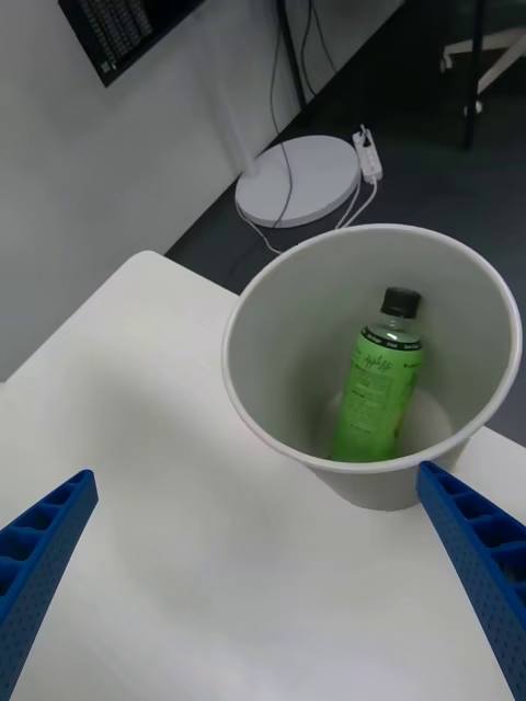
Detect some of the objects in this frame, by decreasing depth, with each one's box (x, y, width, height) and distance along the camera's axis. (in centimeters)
white round stand base: [236, 136, 125, 92], 183.2 cm
white power strip: [353, 125, 29, 59], 179.2 cm
black monitor: [59, 0, 145, 87], 108.1 cm
white bucket: [222, 225, 300, 285], 41.8 cm
green bottle: [330, 287, 92, 175], 37.3 cm

